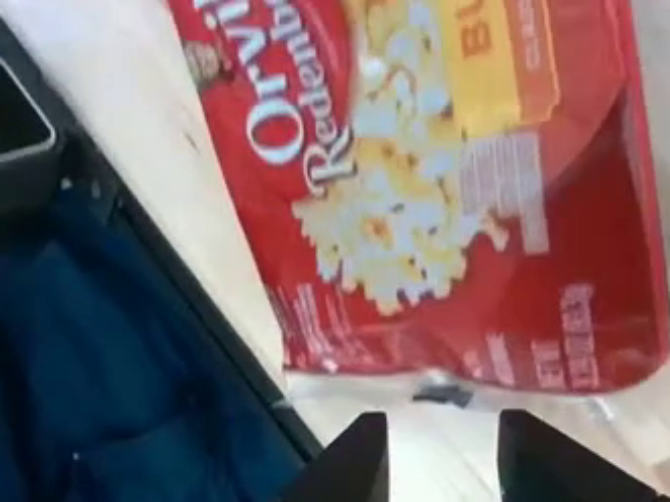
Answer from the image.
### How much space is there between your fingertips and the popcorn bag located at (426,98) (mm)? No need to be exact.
61 millimeters

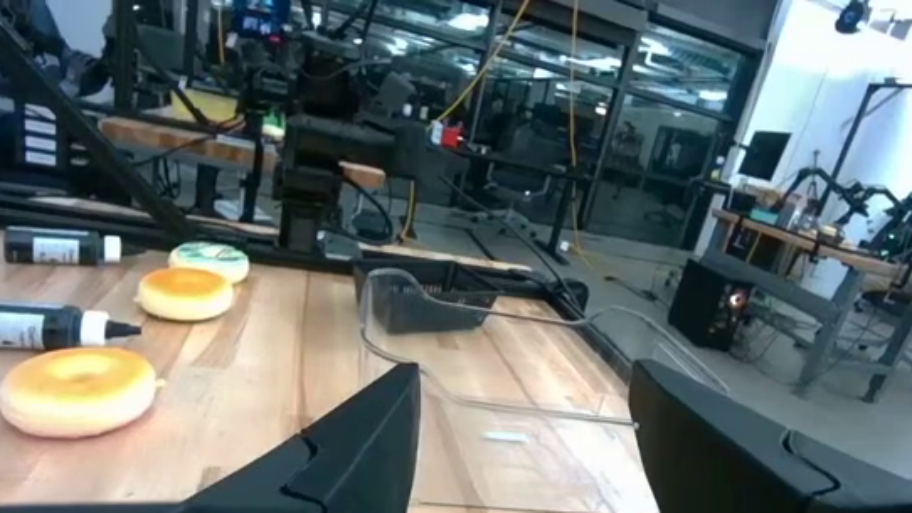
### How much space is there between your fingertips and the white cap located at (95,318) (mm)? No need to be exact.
447 millimeters

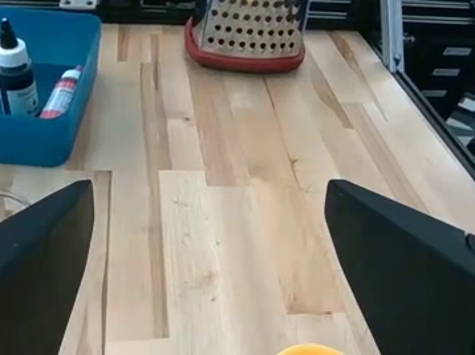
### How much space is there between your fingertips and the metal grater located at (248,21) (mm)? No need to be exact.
418 millimeters

